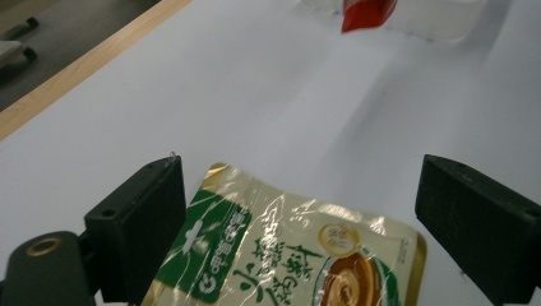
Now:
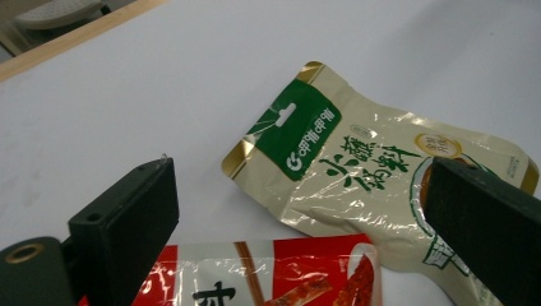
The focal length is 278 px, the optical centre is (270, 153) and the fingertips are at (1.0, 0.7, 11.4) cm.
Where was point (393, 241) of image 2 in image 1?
out of view
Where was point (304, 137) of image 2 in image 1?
[215, 251]
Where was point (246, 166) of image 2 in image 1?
out of view
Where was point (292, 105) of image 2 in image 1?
[198, 222]
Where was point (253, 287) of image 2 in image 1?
out of view
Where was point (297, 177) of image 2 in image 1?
[213, 299]
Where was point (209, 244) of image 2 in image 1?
out of view
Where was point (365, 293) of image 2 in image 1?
out of view
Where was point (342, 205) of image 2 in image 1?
out of view
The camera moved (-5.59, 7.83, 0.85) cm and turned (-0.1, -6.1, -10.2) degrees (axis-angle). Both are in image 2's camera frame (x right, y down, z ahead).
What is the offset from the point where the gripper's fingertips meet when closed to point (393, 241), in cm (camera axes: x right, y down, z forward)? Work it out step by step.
Same point in image 1: out of view, so can't triangulate
Estimated depth ≈ 15.3 cm
Right of the camera = (x − centre x) × depth / focal length = (393 − 270) × 15.3 / 278 = 6.8 cm
Down from the camera = (y − centre y) × depth / focal length = (241 − 153) × 15.3 / 278 = 4.8 cm
From the fingertips = (right, down, depth) − fingertips = (6.8, 4.8, 15.3) − (1.0, 0.7, 11.4) = (5.8, 4.1, 3.9) cm
Between the fingers? no
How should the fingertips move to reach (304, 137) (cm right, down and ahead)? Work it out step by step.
Same point in image 1: (215, 251)
Lens distortion: small
Without the rotation = (215, 251) rotated by (0.1, 6.1, 10.2) degrees = (229, 240)
Disparity in y = 240 − 137 = 103 px
Pixels from centre = 240 − 153 = 87 px
Depth = (focal length × move down − pixels from centre × move ahead) / disparity = (278 × 7.83 − 87 × 0.85) / 103 = (2176.74 − 73.95) / 103 = 2102.79 / 103 = 20.4 cm
Right of the camera = (x − centre x) × depth / focal length = (304 − 270) × 20.4 / 278 = 2.5 cm
Down from the camera = (y − centre y) × depth / focal length = (137 − 153) × 20.4 / 278 = -1.2 cm
From the fingertips = (right, down, depth) − fingertips = (2.5, -1.2, 20.4) − (1.0, 0.7, 11.4) = (1.5, -1.9, 9.0) cm
Between the fingers? no
